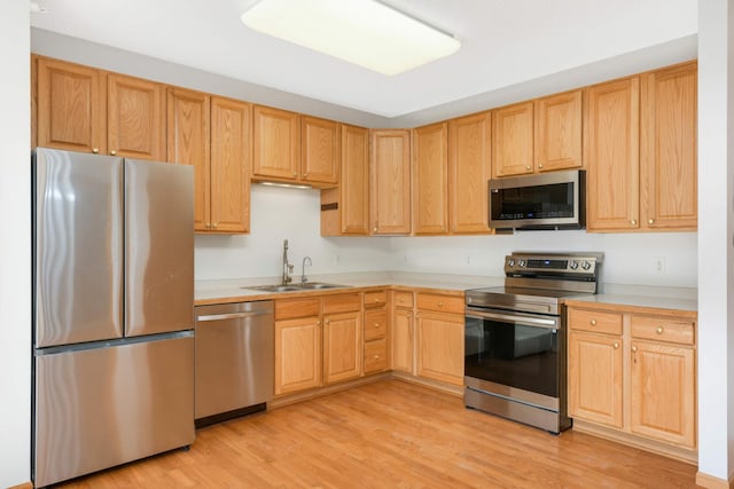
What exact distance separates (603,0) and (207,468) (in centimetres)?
340

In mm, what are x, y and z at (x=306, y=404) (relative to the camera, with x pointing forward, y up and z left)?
(3770, -1261, 473)

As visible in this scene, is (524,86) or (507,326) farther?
(524,86)

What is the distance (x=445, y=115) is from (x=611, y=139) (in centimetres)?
178

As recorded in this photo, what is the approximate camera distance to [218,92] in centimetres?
385

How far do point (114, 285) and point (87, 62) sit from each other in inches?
64.2

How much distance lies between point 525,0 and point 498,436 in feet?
8.69

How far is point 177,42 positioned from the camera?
10.5 ft

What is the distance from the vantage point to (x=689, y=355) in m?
2.67

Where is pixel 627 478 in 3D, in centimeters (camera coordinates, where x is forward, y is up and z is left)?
(259, -126, -141)

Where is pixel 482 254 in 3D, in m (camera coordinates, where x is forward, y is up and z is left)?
(4.41, -0.09, -1.06)

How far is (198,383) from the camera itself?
3166mm

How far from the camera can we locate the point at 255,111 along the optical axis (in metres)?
3.82

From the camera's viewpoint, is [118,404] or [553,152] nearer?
[118,404]

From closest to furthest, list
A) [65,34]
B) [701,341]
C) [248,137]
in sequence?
[701,341]
[65,34]
[248,137]

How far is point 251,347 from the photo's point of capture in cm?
343

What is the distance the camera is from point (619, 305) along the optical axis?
2.94 meters

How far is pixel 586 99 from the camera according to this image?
342cm

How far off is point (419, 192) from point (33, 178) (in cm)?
307

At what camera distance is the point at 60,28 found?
299 cm

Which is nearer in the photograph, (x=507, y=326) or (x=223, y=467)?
(x=223, y=467)

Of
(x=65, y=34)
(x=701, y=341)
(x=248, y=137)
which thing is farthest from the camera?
(x=248, y=137)

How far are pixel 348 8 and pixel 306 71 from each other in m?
1.31
